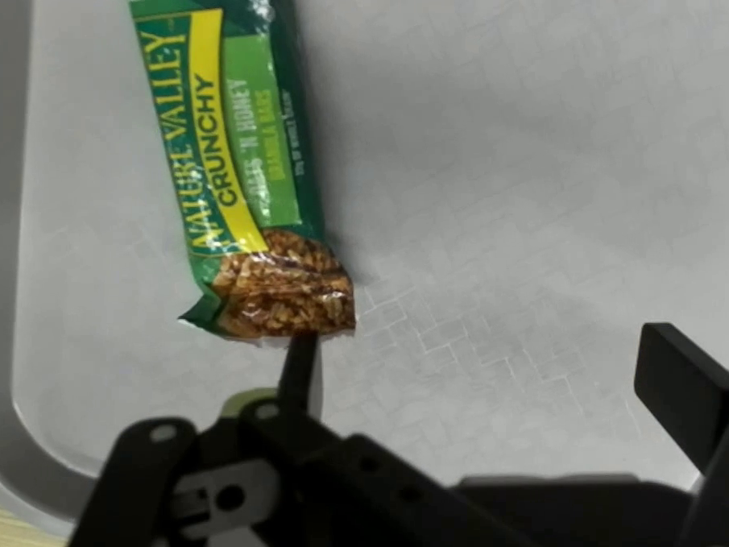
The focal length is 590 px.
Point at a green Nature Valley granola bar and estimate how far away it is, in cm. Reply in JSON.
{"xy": [215, 43], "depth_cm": 15.2}
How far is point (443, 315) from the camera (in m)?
0.21
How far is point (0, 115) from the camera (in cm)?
18.1
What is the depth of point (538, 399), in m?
0.22
